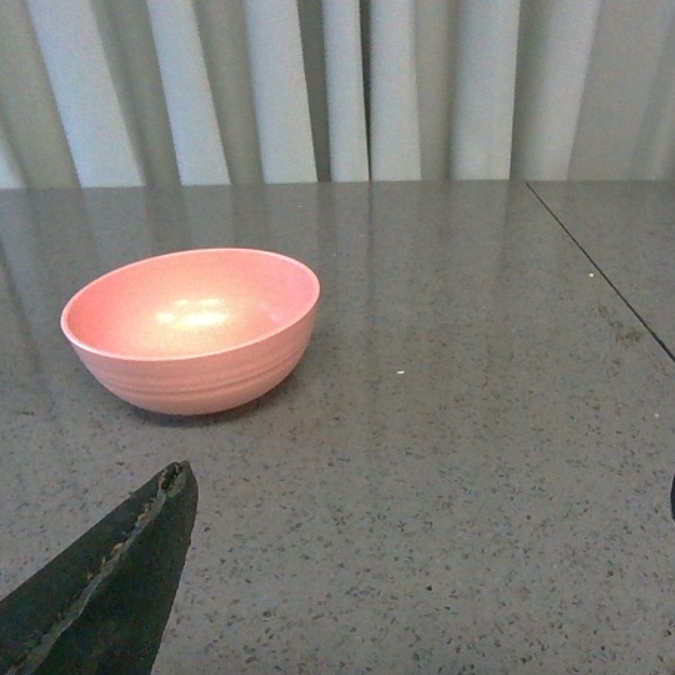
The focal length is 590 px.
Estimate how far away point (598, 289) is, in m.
0.456
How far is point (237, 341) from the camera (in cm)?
39.1
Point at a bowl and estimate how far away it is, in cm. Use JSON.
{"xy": [188, 330], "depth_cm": 38.6}
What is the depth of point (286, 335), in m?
0.295
